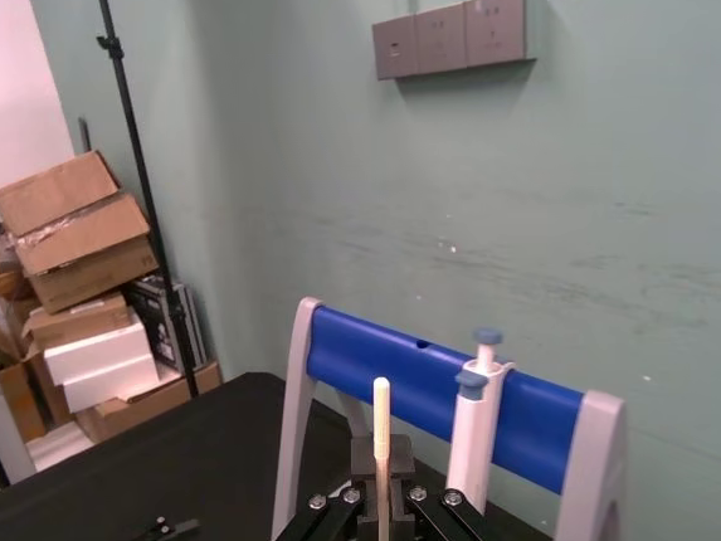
**Question:** What is the distance between the surface at (73, 72) and the surface at (219, 462), measured point to point?
a. 117 cm
b. 350 cm
c. 605 cm
d. 202 cm
**Answer:** d

**Question:** What's the camera's distance to the surface at (73, 72)?
a. 493 cm
b. 204 cm
c. 318 cm
d. 766 cm
**Answer:** b

**Question:** Find the distance between the surface at (57, 159) and the camera.
a. 234 cm
b. 505 cm
**Answer:** a

**Question:** I'd like to know which is nearer the camera: the surface at (219, 462) or the surface at (510, 412).
a. the surface at (219, 462)
b. the surface at (510, 412)
**Answer:** b

**Question:** Compute the norm of the vector from the surface at (500, 5) to the surface at (14, 147).
a. 153 cm
b. 99 cm
c. 64 cm
d. 238 cm
**Answer:** d

**Question:** Length of the straight line joining the surface at (408, 213) and the surface at (57, 159)?
a. 47 cm
b. 100 cm
c. 216 cm
d. 464 cm
**Answer:** c

